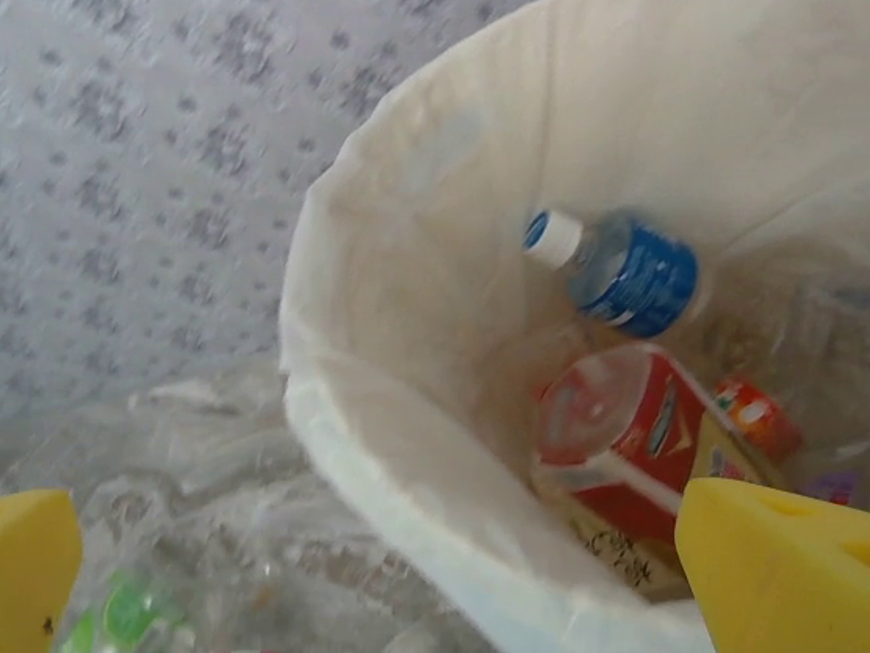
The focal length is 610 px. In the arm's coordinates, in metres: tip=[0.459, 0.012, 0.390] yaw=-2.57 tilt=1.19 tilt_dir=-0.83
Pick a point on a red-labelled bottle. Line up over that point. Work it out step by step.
Red-labelled bottle: at (623, 439)
Going straight down, the gripper lands at: (514, 630)
Gap right in the image ≈ 0.041 m
Gap up in the image ≈ 0.082 m
Image right, in the arm's axes = (cos(yaw), sin(yaw)) = (cos(-2.57), sin(-2.57)) = (-0.841, -0.541)
Image up, in the arm's axes = (-sin(yaw), cos(yaw)) = (0.541, -0.841)
Move = gap right * image right + gap up * image up = 0.041 * (-0.841, -0.541) + 0.082 * (0.541, -0.841) = (0.010, -0.091) m
Goal = tip + move = (0.459, 0.012) + (0.010, -0.091) = (0.469, -0.079) m
Length of the move = sqrt(0.010^2 + (-0.091)^2) = 0.092 m
Lined up before the move (within 0.02 m)? 0.092 >= 0.02, so no
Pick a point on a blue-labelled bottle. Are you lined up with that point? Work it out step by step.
Blue-labelled bottle: at (631, 276)
Going straight down, the gripper lands at: (514, 630)
Gap right in the image ≈ 0.070 m
Gap up in the image ≈ 0.185 m
Image right, in the arm's axes = (cos(yaw), sin(yaw)) = (cos(-2.57), sin(-2.57)) = (-0.841, -0.541)
Image up, in the arm's axes = (-sin(yaw), cos(yaw)) = (0.541, -0.841)
Move = gap right * image right + gap up * image up = 0.070 * (-0.841, -0.541) + 0.185 * (0.541, -0.841) = (0.041, -0.193) m
Goal = tip + move = (0.459, 0.012) + (0.041, -0.193) = (0.500, -0.181) m
Length of the move = sqrt(0.041^2 + (-0.193)^2) = 0.197 m
Lined up (within 0.02 m)? 0.197 >= 0.02, so no
